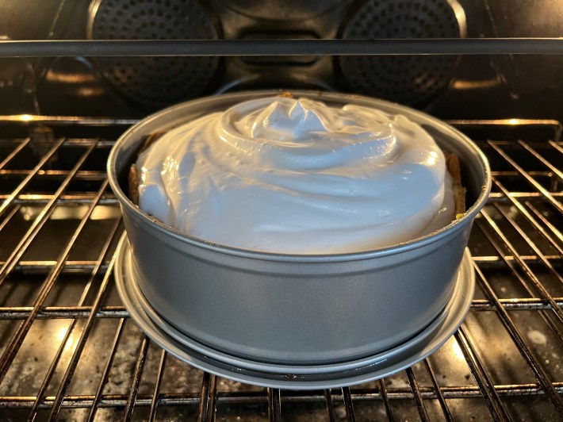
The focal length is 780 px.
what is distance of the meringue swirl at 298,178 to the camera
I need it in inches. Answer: Roughly 20.8 inches.
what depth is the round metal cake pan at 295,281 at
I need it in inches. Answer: Roughly 18.9 inches.
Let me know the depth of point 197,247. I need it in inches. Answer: Roughly 18.9 inches.
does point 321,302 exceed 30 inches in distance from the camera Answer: No.
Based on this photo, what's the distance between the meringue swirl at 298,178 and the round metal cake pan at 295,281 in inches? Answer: Roughly 3.2 inches.
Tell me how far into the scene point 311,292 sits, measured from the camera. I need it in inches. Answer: Roughly 19.1 inches.
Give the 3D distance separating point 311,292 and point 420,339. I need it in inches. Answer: Roughly 4.1 inches.
